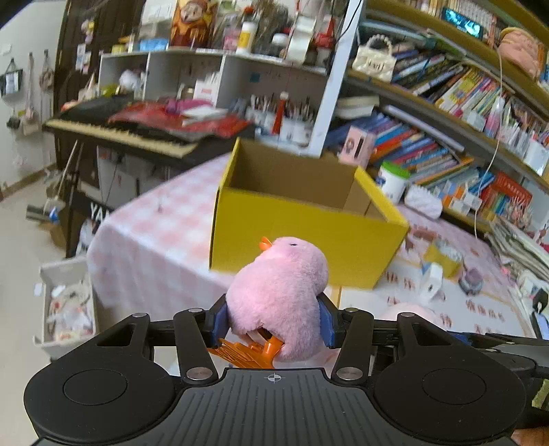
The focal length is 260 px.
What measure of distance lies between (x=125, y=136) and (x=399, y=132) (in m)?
0.882

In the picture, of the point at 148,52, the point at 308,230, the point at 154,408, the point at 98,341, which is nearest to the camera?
the point at 154,408

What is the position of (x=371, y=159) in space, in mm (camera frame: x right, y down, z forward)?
(327, -263, 806)

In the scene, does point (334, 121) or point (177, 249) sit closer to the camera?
point (177, 249)

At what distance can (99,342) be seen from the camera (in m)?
0.067

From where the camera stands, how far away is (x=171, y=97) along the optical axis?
3.350ft

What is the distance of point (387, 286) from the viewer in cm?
38.2

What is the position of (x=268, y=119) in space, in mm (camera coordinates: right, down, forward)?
(-28, -465, 943)

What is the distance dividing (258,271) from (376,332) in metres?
0.063

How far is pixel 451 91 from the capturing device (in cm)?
59.3

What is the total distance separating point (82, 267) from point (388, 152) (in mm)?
1382

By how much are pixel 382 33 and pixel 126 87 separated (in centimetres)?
117.8

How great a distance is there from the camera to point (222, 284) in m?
0.314

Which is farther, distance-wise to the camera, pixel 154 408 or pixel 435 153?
pixel 435 153

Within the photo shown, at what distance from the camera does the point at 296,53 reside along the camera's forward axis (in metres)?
0.593

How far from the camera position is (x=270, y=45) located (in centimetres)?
74.9

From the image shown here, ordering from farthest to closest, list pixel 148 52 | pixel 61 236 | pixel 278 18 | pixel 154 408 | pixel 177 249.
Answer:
pixel 61 236
pixel 148 52
pixel 278 18
pixel 177 249
pixel 154 408

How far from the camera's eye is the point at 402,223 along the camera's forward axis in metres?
0.310

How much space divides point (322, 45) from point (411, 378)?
946 mm

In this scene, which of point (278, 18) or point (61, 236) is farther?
point (61, 236)

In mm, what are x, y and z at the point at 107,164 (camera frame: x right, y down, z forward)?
(-929, -398, 1148)

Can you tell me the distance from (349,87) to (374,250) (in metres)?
0.687

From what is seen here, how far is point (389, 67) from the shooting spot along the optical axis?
57.7cm
